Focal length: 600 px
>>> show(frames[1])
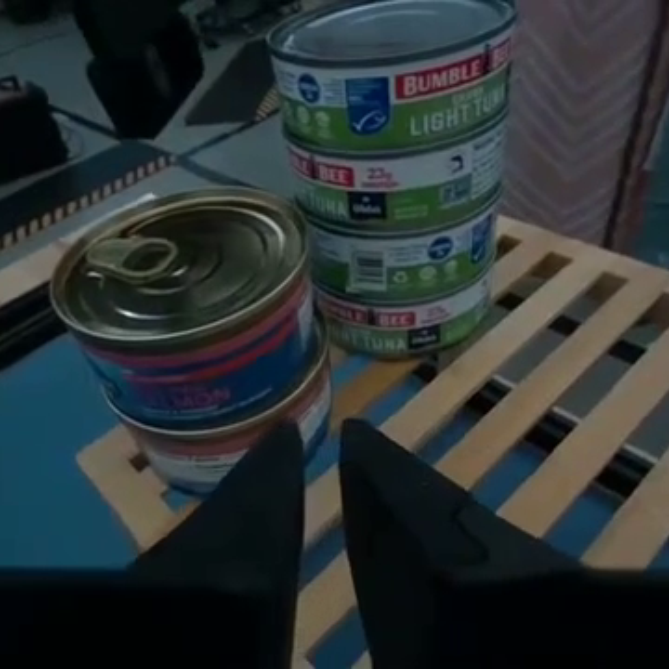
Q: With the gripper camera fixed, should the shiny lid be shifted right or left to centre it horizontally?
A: right
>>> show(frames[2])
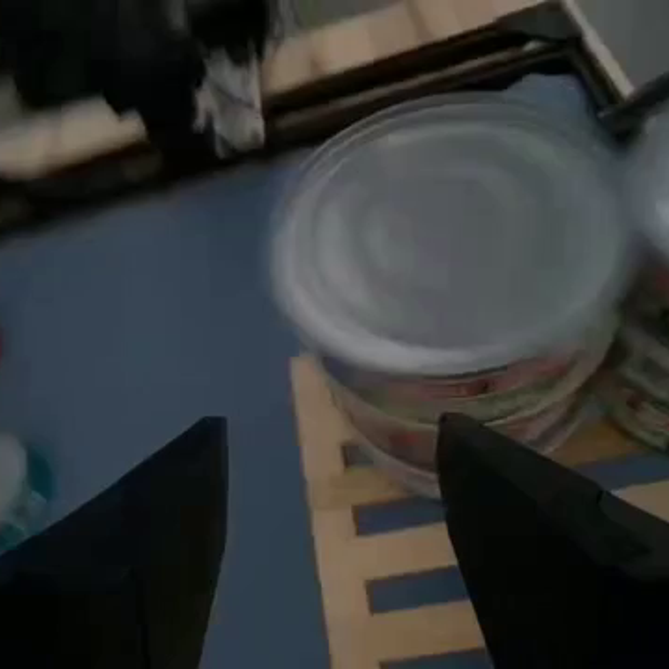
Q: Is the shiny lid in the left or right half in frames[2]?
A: right
